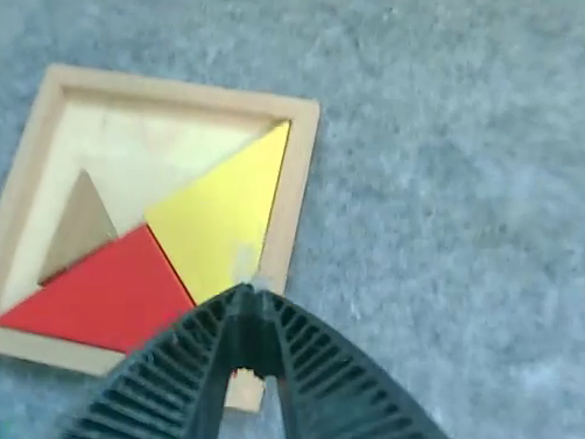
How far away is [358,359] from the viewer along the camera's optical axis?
100 millimetres

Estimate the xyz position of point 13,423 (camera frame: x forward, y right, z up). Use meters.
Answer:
(0.198, -0.104, -0.076)

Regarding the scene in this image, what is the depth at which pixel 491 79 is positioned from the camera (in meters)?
0.215

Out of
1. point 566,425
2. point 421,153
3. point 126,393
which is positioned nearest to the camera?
point 126,393

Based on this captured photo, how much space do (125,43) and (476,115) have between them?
15.6 centimetres

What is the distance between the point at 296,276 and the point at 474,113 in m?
0.097

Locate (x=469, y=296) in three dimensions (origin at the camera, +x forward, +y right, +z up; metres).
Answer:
(0.195, 0.065, -0.028)

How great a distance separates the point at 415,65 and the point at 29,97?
169mm

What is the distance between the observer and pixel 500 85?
21.4 cm

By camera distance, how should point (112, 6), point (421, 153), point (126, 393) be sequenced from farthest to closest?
point (112, 6), point (421, 153), point (126, 393)

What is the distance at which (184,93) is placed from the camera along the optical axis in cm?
21.6

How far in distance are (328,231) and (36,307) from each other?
0.114 m

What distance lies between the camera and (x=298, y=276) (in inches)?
7.95

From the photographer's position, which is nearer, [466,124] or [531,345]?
[531,345]

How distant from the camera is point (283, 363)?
10.1 centimetres

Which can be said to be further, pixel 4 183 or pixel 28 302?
pixel 4 183

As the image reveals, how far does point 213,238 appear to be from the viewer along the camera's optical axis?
0.652ft

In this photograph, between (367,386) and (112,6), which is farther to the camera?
(112,6)

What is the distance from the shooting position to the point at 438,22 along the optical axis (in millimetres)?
224

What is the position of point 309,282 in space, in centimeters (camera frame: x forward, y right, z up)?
(20.1, 0.6, -2.4)

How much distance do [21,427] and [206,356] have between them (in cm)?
13.7

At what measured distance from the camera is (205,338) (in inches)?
4.25

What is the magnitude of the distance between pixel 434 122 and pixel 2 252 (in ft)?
0.588
